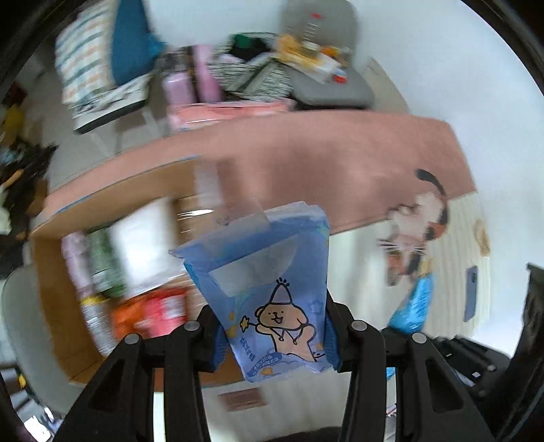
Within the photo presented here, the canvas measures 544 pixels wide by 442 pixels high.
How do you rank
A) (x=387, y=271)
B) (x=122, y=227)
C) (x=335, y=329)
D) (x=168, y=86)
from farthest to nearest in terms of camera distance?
(x=168, y=86), (x=387, y=271), (x=122, y=227), (x=335, y=329)

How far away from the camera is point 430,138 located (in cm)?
40.5

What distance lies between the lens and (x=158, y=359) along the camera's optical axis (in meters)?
0.064

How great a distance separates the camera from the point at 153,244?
9.10 inches

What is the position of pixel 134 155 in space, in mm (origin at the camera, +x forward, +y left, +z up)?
(300, 251, 137)

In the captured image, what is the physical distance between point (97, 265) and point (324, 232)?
1.039 feet

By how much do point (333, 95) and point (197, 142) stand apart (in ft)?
2.266

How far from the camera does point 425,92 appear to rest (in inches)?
19.04

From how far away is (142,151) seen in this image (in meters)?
0.303

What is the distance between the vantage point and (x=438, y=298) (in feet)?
1.122

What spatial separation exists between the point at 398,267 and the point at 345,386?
9.66 inches

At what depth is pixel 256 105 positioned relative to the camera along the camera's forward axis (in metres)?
0.756

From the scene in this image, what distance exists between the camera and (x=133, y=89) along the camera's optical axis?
1.923 feet

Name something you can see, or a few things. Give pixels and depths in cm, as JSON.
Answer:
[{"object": "cardboard box", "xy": [112, 272], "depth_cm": 23.2}, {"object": "blue tissue pack", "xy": [269, 289], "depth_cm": 9.1}]

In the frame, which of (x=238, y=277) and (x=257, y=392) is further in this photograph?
(x=257, y=392)

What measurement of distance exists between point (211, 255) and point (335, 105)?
0.912 metres

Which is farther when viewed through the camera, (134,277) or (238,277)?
(134,277)

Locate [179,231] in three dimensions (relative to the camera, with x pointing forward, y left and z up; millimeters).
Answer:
(279, 134, 0)
